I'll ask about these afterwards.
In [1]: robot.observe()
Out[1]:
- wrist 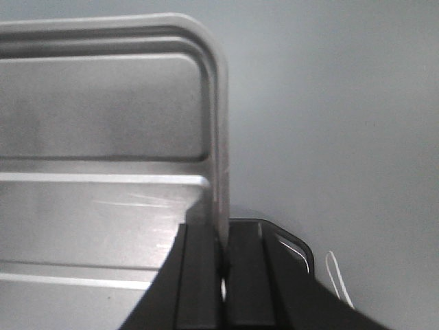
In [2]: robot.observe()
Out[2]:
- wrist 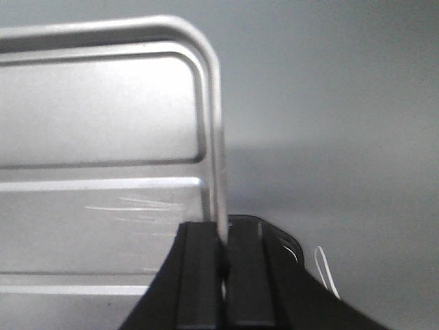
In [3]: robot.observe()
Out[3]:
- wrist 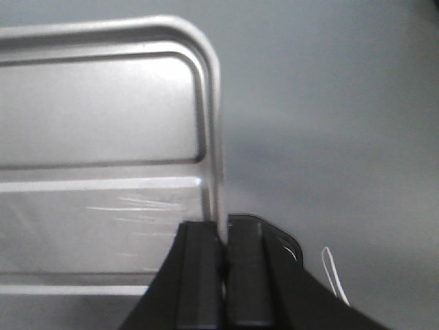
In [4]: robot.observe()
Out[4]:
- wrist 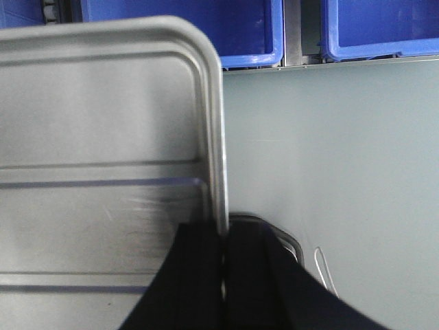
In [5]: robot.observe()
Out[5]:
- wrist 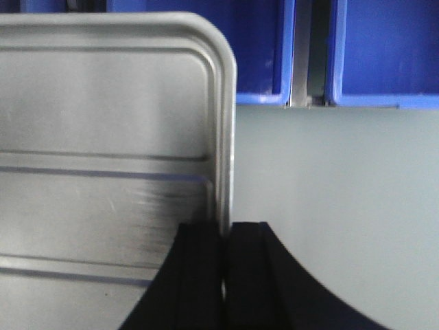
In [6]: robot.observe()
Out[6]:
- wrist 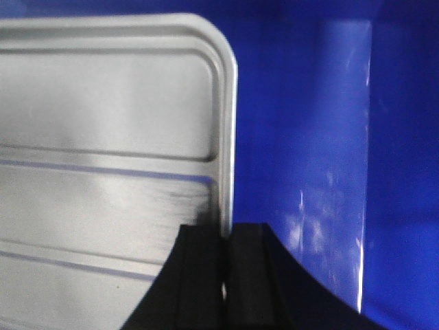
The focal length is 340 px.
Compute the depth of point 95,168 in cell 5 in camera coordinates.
12.4 cm
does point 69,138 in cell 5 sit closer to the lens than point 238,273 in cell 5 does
no
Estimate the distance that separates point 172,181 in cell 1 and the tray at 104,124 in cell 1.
3.7 cm
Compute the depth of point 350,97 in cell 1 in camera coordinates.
94.4 cm
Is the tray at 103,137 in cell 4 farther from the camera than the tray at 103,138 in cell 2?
no
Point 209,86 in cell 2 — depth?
11.5 cm
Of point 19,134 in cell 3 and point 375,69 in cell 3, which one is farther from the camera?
point 375,69 in cell 3
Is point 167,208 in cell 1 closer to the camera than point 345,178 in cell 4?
yes
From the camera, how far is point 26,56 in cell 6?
15.1 cm
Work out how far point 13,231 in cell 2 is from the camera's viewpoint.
16.2 cm
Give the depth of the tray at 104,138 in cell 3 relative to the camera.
13.9 cm
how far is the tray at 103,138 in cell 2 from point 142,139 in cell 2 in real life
2.2 cm
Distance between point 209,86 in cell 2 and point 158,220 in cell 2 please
6.5 cm
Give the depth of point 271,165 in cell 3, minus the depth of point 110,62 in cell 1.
83.2 cm
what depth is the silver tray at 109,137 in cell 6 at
14.3 cm
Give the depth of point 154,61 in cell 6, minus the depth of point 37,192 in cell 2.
-2.1 cm
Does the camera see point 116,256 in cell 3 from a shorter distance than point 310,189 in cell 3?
yes
